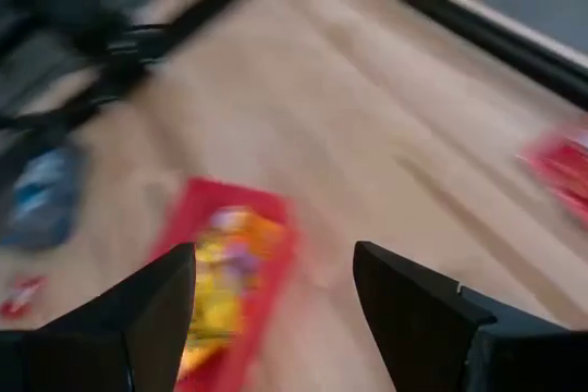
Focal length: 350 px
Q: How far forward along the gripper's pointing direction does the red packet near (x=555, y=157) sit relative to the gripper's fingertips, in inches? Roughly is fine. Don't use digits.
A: seven inches
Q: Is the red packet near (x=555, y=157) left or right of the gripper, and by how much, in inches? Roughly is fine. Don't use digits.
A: ten inches to the right
